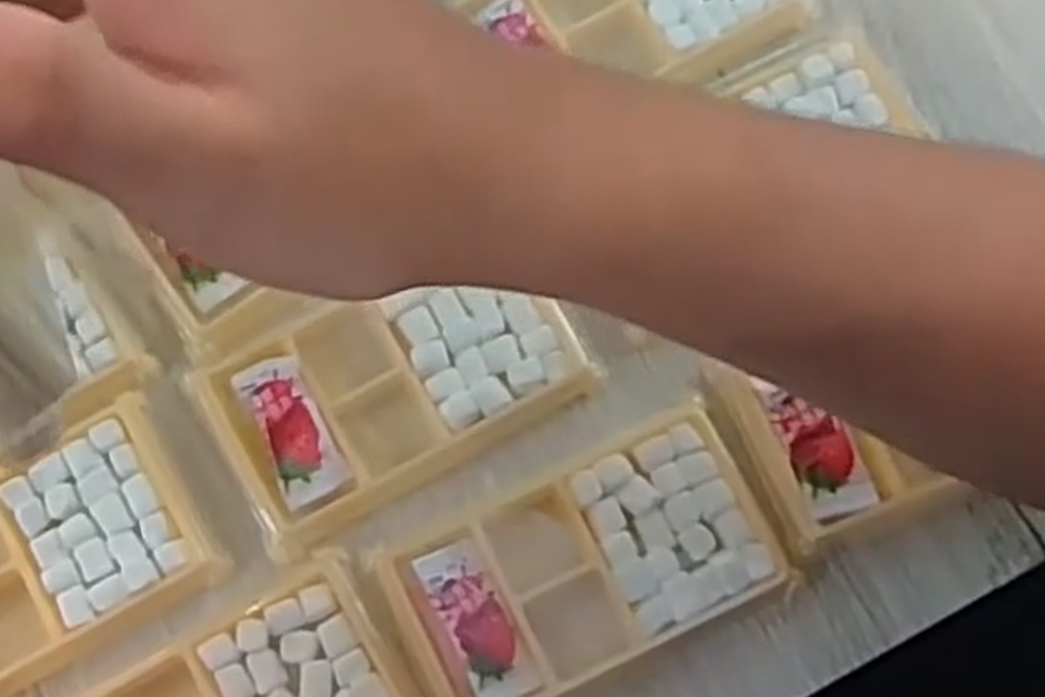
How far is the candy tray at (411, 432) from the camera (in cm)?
42.5
